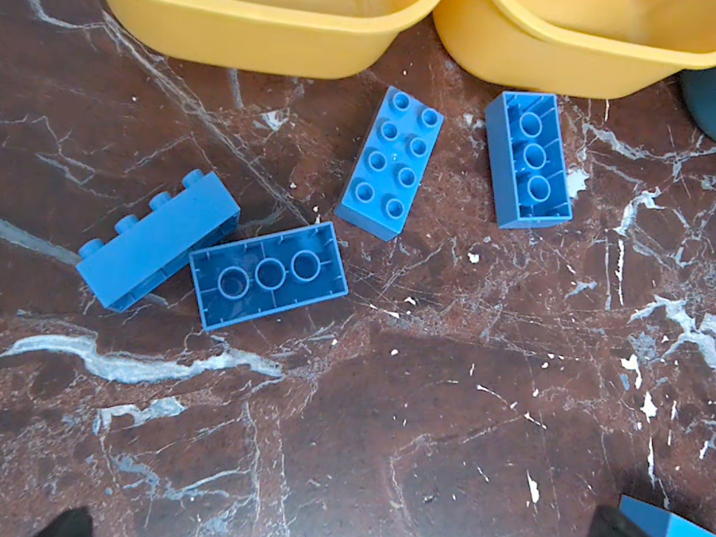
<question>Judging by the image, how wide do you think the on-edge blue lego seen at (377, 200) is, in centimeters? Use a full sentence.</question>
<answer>For the on-edge blue lego seen at (377, 200), the width is 3.1 centimeters.</answer>
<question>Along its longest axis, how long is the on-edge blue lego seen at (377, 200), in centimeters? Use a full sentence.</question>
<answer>In real life, the on-edge blue lego seen at (377, 200) is about 6.7 centimeters long.</answer>
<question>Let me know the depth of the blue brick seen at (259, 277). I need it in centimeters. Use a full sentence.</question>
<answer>The blue brick seen at (259, 277) has a depth from the camera of 21.9 centimeters.</answer>
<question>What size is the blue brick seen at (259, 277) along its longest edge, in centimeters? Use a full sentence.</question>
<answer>The span of the blue brick seen at (259, 277) along its longest direction is 6.5 centimeters.</answer>
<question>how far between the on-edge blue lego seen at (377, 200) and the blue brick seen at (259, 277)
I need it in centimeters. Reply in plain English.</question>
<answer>Straight-line distance, the on-edge blue lego seen at (377, 200) to the blue brick seen at (259, 277): 6.5 centimeters.</answer>
